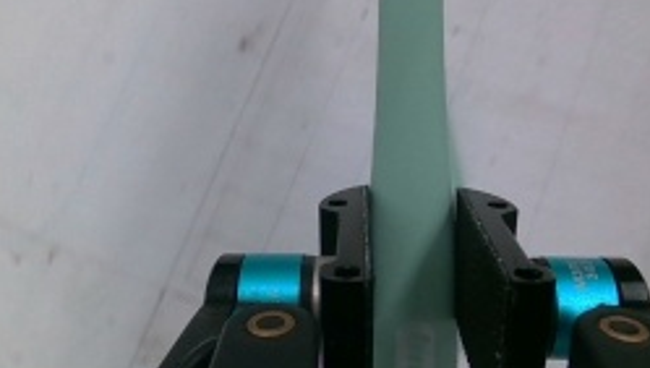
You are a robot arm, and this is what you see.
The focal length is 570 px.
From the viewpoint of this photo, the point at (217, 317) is 7.4 cm away.
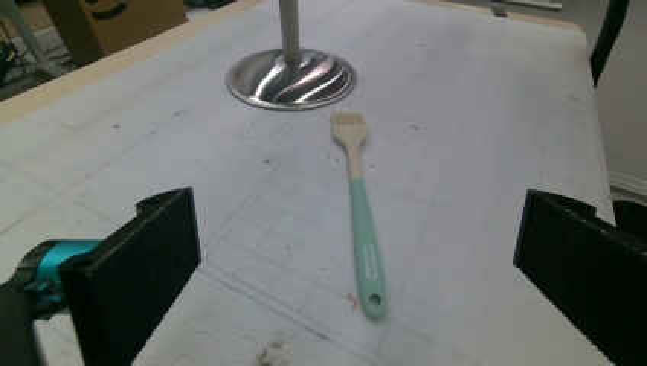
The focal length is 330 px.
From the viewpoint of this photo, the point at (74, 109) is 32.9 cm away.
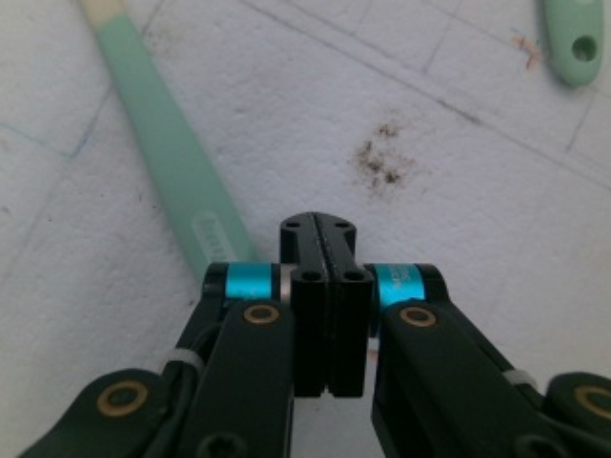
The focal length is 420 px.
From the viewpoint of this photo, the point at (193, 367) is 6.2 cm away.
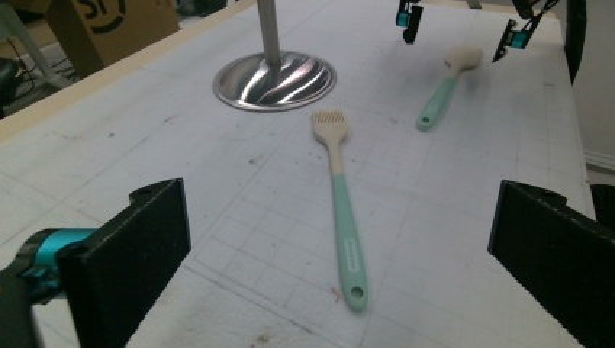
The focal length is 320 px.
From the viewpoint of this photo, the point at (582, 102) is 111.1 cm away.
